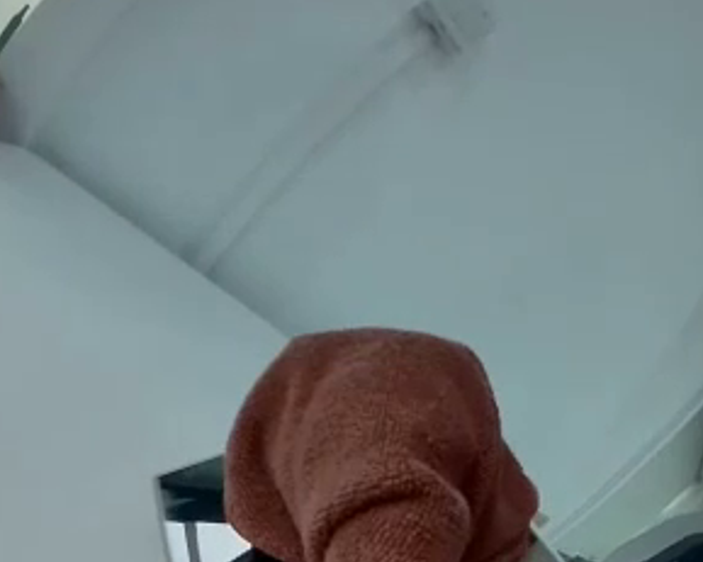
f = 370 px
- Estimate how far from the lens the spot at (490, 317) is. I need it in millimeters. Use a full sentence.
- The spot at (490, 317) has a depth from the camera of 699 mm.
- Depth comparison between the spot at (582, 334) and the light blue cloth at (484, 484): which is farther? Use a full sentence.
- There isn't a light blue cloth in this view.
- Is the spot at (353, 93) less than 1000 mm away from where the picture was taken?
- Yes.
